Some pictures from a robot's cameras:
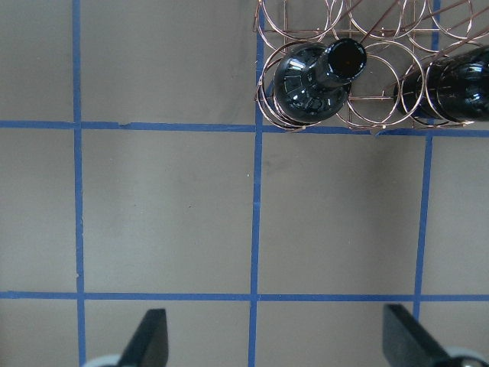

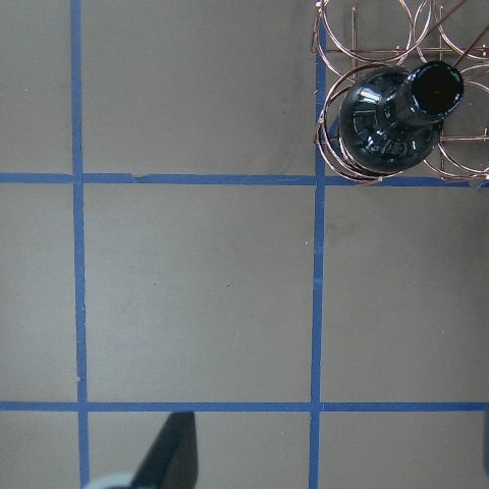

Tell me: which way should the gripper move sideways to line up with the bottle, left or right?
Right

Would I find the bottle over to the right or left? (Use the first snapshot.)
Right

